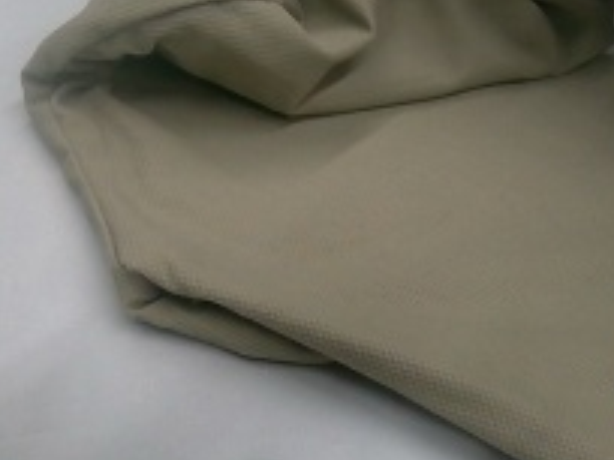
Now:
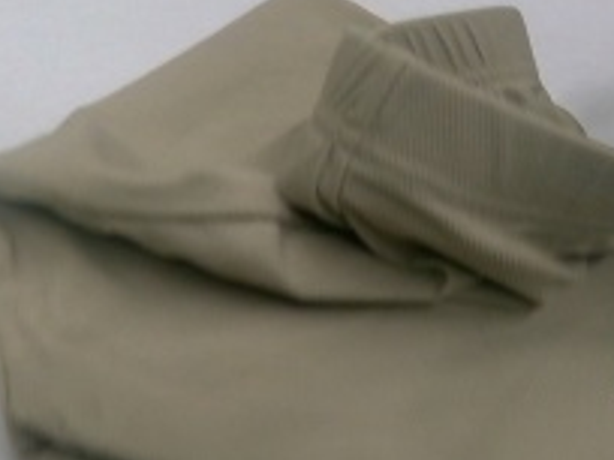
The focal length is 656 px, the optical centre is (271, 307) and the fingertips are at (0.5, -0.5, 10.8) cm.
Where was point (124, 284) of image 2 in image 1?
[206, 150]
